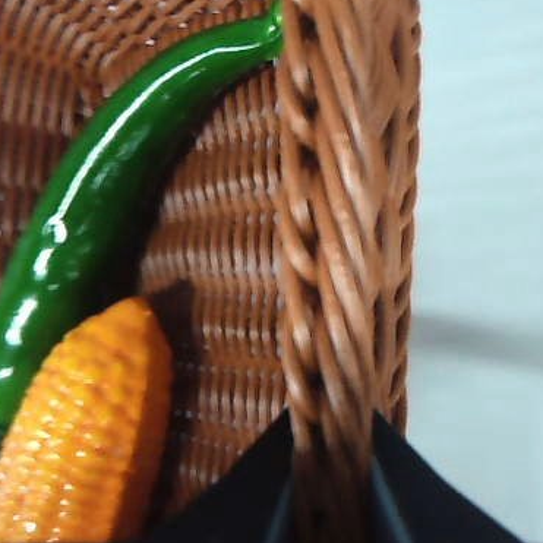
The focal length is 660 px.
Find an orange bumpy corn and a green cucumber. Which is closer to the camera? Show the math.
Orange bumpy corn: at (76, 442), depth: about 17.7 cm
Green cucumber: at (100, 236), depth: about 20.6 cm
Comparison: 17.7 < 20.6
Closer to the camera: orange bumpy corn
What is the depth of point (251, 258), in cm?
19.5
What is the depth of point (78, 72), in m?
0.240
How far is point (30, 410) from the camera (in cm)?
18.3
